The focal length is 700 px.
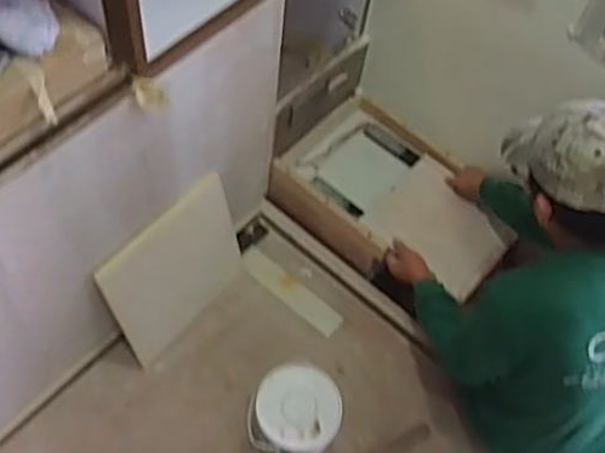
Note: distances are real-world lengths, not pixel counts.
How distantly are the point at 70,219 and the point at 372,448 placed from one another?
2.731 ft

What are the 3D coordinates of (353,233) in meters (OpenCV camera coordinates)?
(0.120, 0.016, 1.673)

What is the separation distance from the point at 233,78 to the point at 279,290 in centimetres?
61.0

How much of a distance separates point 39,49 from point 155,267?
619 mm

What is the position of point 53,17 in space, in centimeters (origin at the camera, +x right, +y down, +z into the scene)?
(-36.8, -31.0, 103.2)

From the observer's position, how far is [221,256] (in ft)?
5.554

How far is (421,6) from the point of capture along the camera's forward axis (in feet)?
5.286

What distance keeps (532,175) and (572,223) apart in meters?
0.099

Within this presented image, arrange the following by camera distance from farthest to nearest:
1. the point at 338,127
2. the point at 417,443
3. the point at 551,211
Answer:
the point at 338,127 > the point at 417,443 > the point at 551,211

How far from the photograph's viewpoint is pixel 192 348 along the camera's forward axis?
1656 millimetres

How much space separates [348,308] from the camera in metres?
1.714

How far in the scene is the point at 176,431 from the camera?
61.48 inches

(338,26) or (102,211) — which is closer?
(102,211)

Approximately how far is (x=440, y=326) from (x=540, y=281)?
0.286 meters

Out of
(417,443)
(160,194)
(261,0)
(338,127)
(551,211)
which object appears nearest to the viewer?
(551,211)

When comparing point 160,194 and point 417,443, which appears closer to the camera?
point 160,194

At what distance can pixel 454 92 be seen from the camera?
1.682 m

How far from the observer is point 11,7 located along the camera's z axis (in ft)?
3.277

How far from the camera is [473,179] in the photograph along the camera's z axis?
174.8 centimetres

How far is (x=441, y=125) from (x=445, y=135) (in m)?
0.026

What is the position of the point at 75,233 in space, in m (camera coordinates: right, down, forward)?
(-0.406, 0.012, 1.249)

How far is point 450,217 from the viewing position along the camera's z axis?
68.50 inches
